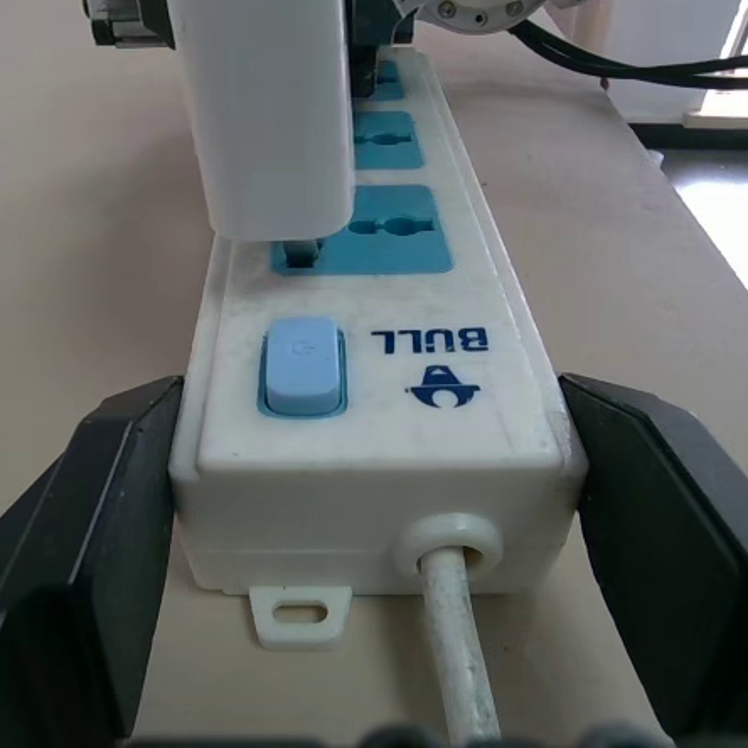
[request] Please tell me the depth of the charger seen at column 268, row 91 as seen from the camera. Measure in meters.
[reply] 0.09 meters
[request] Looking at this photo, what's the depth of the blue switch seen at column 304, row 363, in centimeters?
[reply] 10 centimeters
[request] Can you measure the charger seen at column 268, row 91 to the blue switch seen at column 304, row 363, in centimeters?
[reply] 4 centimeters
